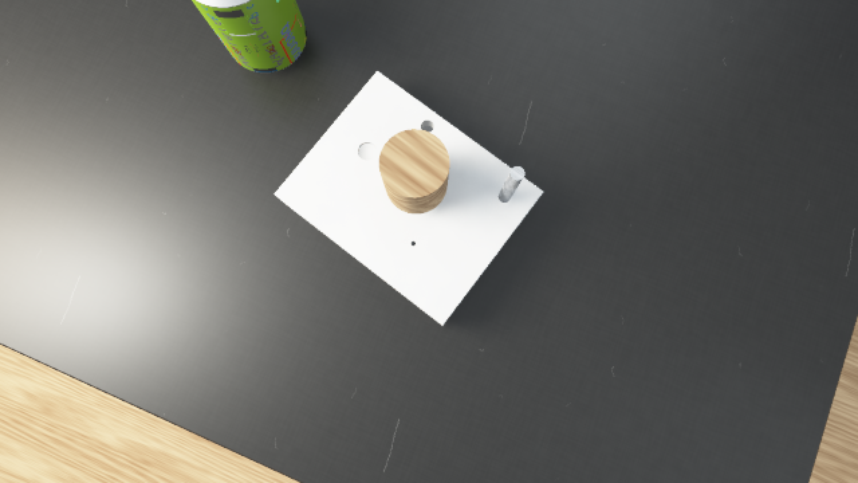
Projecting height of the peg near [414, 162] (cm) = 5.6
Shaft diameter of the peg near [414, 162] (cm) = 5.1
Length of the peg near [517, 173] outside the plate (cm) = 6.7
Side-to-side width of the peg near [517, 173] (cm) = 1.0
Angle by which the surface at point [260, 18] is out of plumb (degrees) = 0
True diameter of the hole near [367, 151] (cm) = 1.6
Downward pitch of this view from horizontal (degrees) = 81
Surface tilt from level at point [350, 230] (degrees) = 0
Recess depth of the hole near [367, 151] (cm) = 0.3
